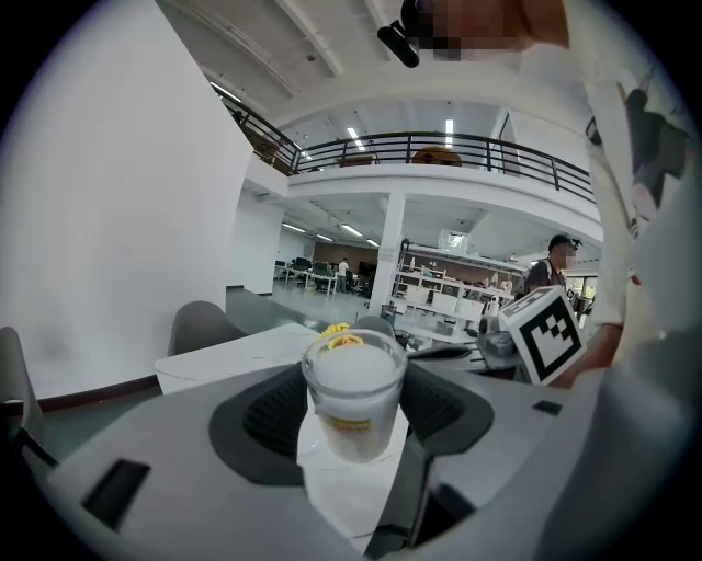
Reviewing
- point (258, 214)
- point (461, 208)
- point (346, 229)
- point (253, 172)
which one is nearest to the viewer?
point (253, 172)

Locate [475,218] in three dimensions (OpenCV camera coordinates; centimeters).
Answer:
(254.0, -128.9, 283.8)

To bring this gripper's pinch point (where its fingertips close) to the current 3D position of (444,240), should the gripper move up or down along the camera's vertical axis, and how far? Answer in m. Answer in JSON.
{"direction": "up", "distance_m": 0.645}

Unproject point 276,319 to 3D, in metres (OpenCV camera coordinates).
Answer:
(-1.350, 0.694, 2.784)

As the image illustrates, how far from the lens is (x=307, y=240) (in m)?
5.833

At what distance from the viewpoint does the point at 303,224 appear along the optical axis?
5.198 m

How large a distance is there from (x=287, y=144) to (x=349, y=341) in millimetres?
4415

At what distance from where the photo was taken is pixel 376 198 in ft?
9.763

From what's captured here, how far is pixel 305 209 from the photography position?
13.278ft

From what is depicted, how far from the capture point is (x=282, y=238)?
5.378 m

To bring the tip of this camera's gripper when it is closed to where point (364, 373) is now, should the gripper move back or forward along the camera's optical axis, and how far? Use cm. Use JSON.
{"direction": "back", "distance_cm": 1.8}

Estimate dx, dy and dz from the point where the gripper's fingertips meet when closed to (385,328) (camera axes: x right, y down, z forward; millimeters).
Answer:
(215, 264, 962)

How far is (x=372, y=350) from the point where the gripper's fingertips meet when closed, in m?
0.012

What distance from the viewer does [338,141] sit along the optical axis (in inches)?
115.04

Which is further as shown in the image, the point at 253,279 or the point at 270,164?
the point at 253,279

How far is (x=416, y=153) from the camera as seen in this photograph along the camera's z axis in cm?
241.9

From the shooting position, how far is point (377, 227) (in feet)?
15.902

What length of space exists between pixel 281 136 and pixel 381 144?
2130mm

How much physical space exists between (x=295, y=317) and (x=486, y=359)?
336.4cm

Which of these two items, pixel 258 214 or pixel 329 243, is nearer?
pixel 258 214

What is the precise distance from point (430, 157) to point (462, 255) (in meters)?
1.854

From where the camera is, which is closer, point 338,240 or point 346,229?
point 346,229

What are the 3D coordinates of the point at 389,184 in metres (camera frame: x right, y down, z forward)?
(0.584, -1.497, 2.323)

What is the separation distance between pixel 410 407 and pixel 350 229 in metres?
4.857

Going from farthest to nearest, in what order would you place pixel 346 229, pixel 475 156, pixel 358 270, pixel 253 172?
1. pixel 358 270
2. pixel 346 229
3. pixel 253 172
4. pixel 475 156

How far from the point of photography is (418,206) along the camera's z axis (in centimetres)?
311.9

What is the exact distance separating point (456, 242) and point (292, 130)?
251.85 inches
